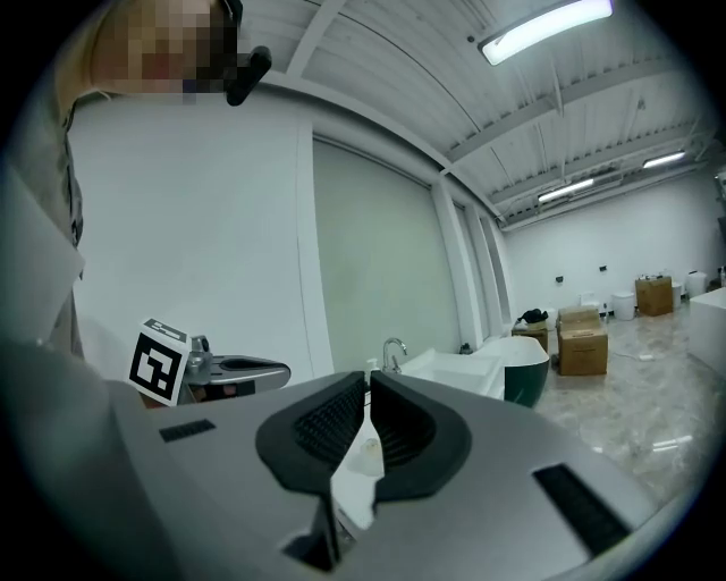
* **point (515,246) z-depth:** 3.59m
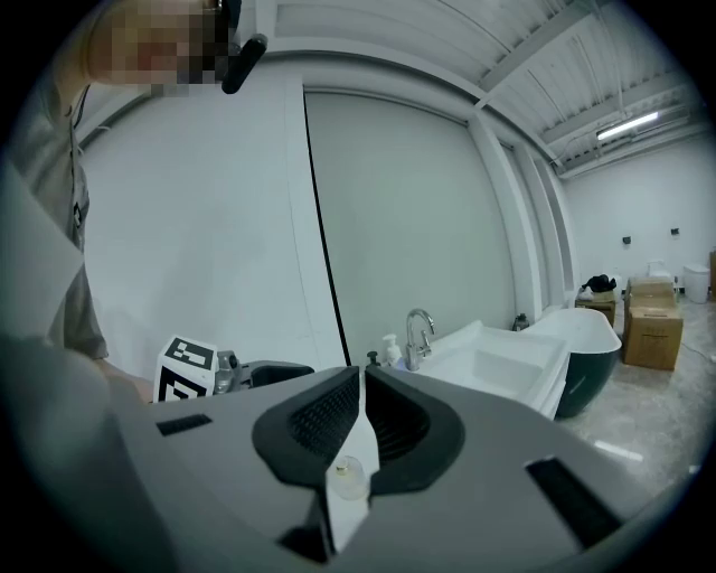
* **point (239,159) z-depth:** 0.51m
